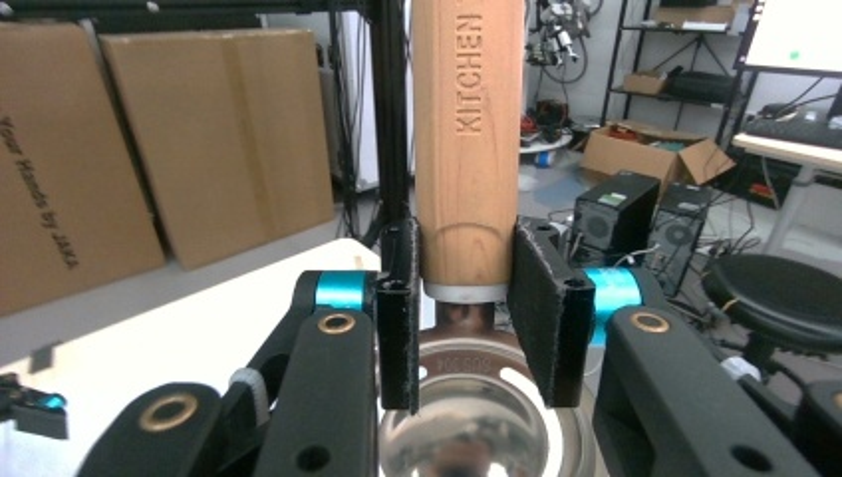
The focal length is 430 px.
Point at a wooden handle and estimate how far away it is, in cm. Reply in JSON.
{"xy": [465, 30], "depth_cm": 9.0}
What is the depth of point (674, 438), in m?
0.048
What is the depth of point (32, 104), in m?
1.398
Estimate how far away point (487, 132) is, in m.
0.096
